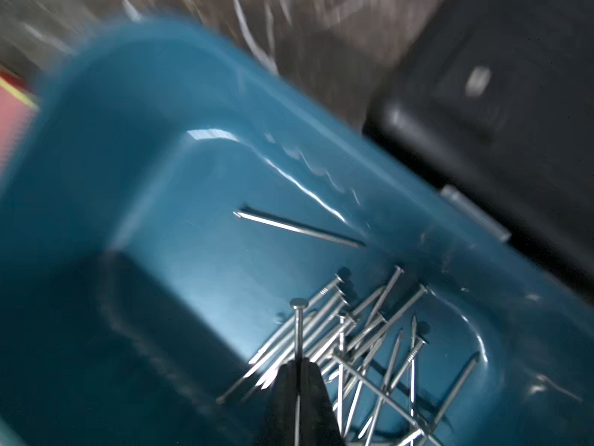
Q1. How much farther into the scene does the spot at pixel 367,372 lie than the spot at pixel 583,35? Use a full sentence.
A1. From the camera, the spot at pixel 367,372 is more distant than the spot at pixel 583,35 by 6.1 centimeters.

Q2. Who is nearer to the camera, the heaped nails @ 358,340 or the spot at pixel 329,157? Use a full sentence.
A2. Checking the heaped nails @ 358,340 against the spot at pixel 329,157, the one with less depth is the spot at pixel 329,157.

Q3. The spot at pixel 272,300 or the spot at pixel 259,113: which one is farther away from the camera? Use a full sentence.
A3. When the spot at pixel 272,300 and the spot at pixel 259,113 are compared by camera distance, the farther is the spot at pixel 272,300.

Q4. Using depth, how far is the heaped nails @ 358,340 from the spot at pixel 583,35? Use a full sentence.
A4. The distance of the heaped nails @ 358,340 from the spot at pixel 583,35 is about 13.9 centimeters.

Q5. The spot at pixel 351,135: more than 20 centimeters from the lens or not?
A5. Nope.

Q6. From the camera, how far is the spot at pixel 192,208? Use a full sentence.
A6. The spot at pixel 192,208 is at a depth of 15.1 centimeters.

